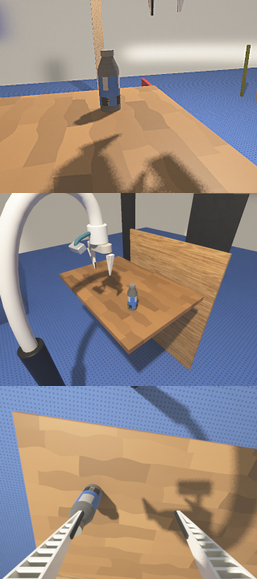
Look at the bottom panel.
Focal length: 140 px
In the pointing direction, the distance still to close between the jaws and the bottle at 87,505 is 11.1 cm.
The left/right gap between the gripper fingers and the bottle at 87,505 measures 8.4 cm left.
